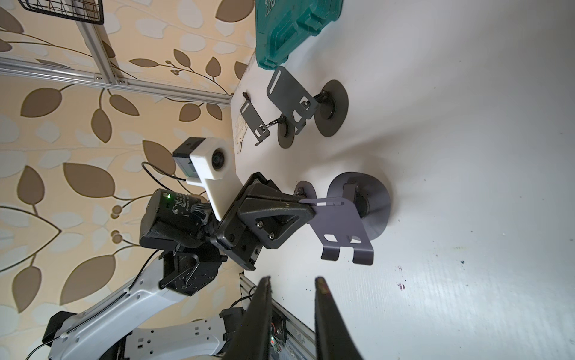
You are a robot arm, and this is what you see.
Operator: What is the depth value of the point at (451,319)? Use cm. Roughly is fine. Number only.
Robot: 20
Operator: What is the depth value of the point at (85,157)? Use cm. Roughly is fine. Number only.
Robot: 69
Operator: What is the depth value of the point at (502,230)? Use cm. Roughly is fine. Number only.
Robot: 17
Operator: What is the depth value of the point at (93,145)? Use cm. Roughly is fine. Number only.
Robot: 70
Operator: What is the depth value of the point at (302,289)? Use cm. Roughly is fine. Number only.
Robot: 44
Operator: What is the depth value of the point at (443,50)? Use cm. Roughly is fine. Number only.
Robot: 20
